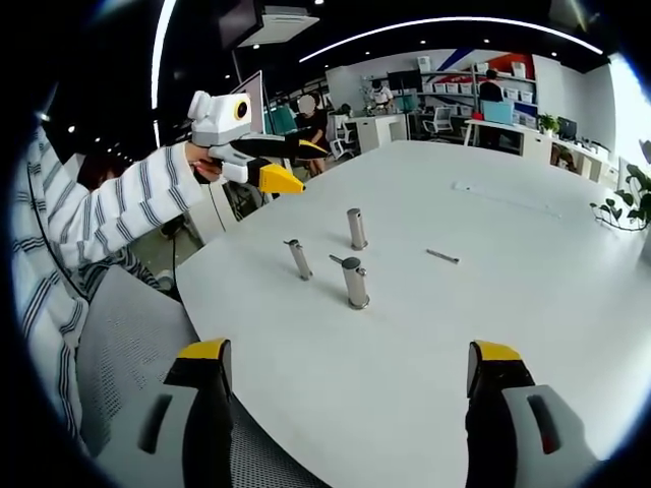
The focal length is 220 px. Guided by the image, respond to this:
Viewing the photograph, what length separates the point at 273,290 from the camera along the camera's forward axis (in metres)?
0.300

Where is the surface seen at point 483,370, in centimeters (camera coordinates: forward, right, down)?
(6.5, 6.1, 5.1)

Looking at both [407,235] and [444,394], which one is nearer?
[444,394]

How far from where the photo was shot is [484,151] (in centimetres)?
71.9

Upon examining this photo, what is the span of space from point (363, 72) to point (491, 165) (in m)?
5.726

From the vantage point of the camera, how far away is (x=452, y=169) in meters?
0.574

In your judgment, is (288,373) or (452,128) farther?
(452,128)

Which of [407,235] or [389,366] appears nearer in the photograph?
[389,366]

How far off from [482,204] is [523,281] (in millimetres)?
223

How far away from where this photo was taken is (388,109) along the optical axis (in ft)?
12.299

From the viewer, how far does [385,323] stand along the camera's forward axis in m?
0.224

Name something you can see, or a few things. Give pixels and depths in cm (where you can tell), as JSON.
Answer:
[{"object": "striped sleeve", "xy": [92, 230]}, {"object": "pins", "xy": [354, 283], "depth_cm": 22.3}, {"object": "grey chair", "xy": [122, 336]}]

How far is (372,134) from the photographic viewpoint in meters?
3.128

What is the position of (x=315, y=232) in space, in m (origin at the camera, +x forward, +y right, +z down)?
(0.408, -0.046, -0.031)

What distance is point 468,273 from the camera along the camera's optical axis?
25.0 centimetres

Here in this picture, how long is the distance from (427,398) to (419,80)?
14.158ft

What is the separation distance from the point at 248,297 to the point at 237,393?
0.150m

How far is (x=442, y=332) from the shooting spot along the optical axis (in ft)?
0.645
